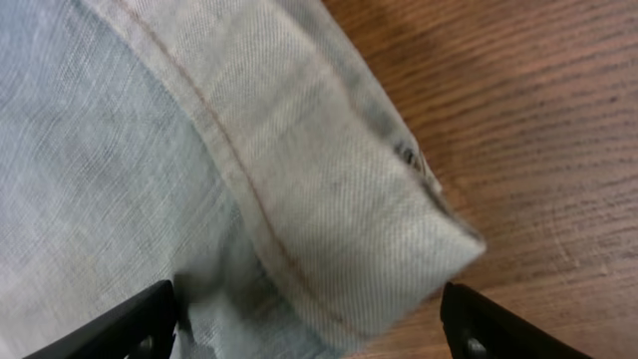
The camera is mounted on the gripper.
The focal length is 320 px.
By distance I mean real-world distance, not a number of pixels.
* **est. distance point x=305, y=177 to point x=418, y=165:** 3.5cm
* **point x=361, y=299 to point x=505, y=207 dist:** 5.5cm
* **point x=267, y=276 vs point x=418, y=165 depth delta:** 2.0cm
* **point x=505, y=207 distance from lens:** 9.2cm
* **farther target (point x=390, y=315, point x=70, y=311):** Point x=70, y=311
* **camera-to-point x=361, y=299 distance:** 11.2cm
